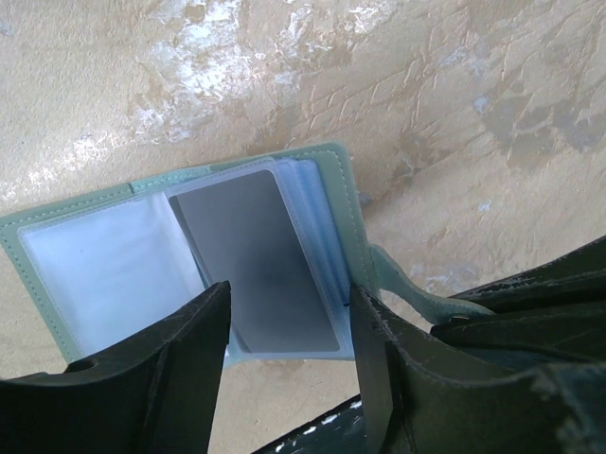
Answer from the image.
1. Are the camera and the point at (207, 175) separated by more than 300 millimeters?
no
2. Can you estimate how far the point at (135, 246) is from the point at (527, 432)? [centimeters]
I'd say 16.4 centimeters.
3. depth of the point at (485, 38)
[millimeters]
Somewhere near 175 millimeters.
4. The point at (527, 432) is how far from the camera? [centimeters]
I'd estimate 3.5 centimeters.
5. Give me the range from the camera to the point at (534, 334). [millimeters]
I'd estimate 82 millimeters.
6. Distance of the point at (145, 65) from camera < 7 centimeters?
no
